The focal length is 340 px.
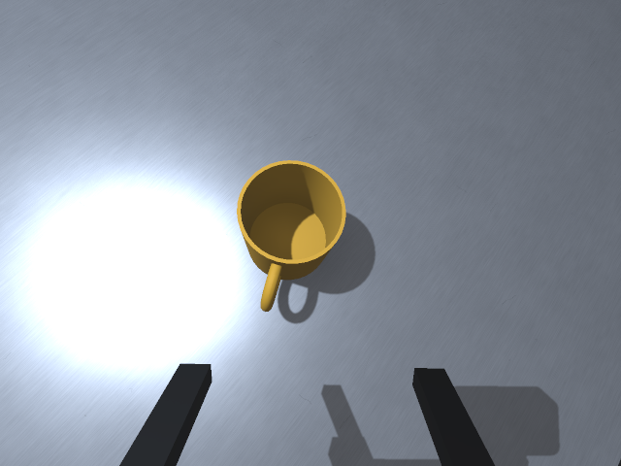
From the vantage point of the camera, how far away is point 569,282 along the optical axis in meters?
0.386

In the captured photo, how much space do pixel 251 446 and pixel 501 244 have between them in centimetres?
34.0

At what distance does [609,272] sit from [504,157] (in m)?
0.184

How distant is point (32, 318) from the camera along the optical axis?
32.6cm

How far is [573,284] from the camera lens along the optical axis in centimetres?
38.6

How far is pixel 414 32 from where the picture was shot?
0.460 metres

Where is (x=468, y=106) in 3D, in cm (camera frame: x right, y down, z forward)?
(20.7, -16.5, 43.7)

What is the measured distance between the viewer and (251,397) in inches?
12.79

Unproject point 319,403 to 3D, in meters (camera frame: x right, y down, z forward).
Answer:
(0.010, 0.164, 0.329)

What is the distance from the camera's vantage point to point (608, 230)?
1.343 feet

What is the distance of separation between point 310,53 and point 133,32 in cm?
21.3

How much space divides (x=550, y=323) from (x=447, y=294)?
12.3 centimetres

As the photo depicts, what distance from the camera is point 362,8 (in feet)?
1.513

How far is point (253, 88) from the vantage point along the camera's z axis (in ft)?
1.352

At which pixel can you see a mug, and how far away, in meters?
[289,221], 0.369 meters
